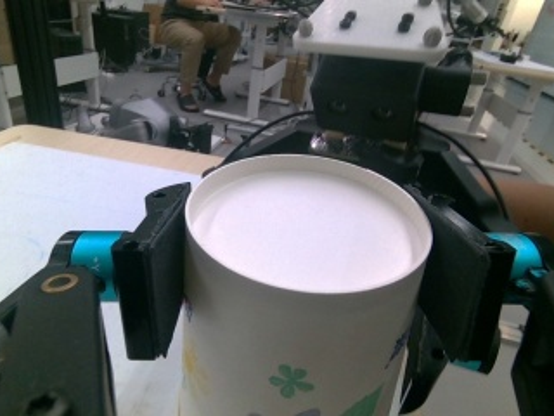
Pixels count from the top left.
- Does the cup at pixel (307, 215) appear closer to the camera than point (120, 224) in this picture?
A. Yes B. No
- A.
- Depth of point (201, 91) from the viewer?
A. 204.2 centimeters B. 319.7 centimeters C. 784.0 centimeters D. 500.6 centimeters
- B.
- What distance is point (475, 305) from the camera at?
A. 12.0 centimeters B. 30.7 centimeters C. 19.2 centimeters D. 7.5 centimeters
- D.
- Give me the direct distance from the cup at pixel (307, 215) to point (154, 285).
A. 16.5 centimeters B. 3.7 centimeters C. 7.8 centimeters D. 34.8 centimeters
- B.
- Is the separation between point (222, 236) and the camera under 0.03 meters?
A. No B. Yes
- A.
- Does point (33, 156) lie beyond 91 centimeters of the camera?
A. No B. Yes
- A.
